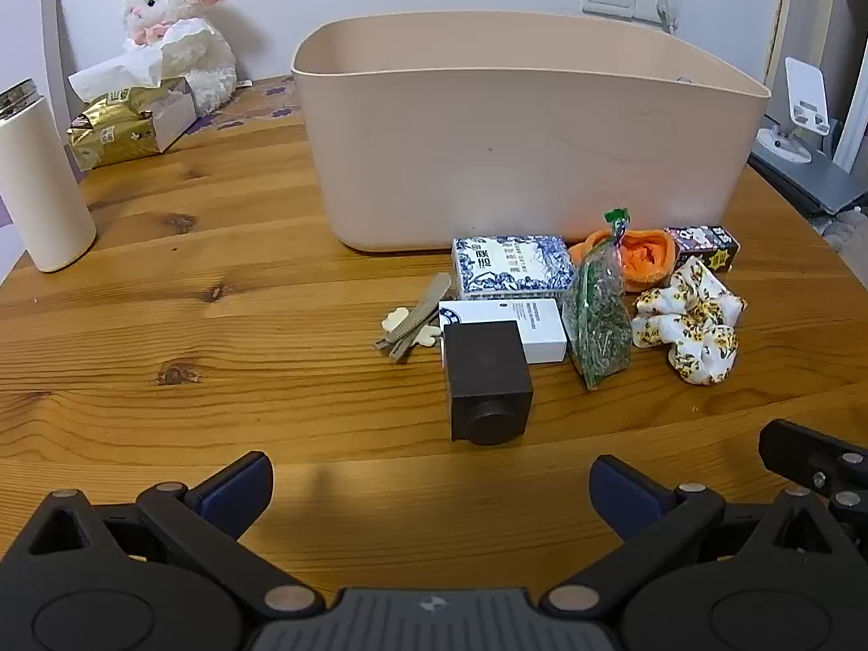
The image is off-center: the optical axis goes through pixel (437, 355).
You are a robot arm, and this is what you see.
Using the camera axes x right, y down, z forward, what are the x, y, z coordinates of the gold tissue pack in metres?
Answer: (-0.321, -0.239, 0.411)
